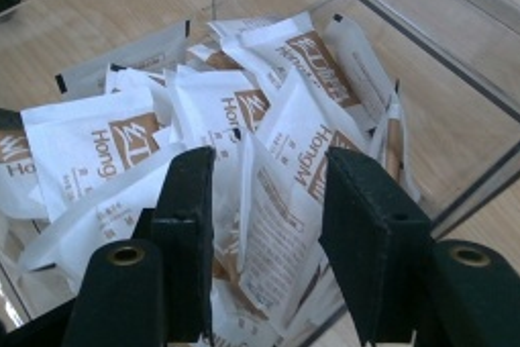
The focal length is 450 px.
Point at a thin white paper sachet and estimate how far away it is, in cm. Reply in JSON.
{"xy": [90, 133], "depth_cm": 16.8}
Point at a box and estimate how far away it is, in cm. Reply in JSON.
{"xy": [504, 3], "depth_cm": 29.5}
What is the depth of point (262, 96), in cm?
18.8
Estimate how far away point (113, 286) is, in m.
0.062
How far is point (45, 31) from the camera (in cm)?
18.7
